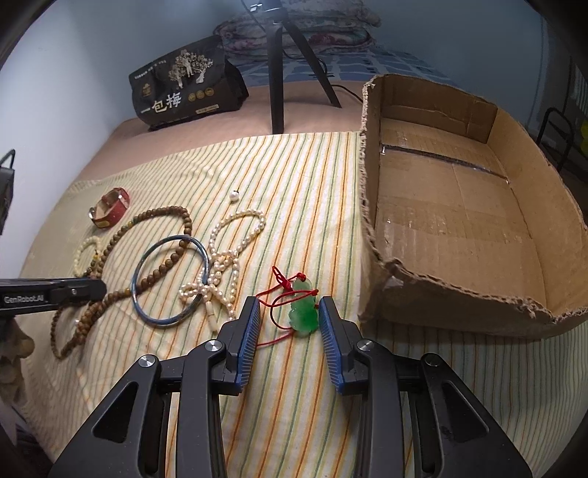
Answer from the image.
[request] please estimate depth for the tripod seen at column 276, row 74
A rough figure will do. Say it as you would aloud.
[reply] twenty-two centimetres
[request] I'd like the distance from the camera to the spot at column 110, row 207. A rough figure will do. Say it as you would aloud.
[reply] twenty-three centimetres
[request] distance from camera to the black bag seen at column 183, row 92? A rough figure will do. Say it as you would aloud.
[reply] thirty-one centimetres
[request] Which one is closer to the lens, the green jade pendant seen at column 303, row 314 or the open cardboard box seen at column 459, row 205, in this image?
[reply] the green jade pendant
[request] What distance separates the spot at column 416, row 211 from the camera? A rough figure will do. Say it as you would aloud.
[reply] fourteen centimetres
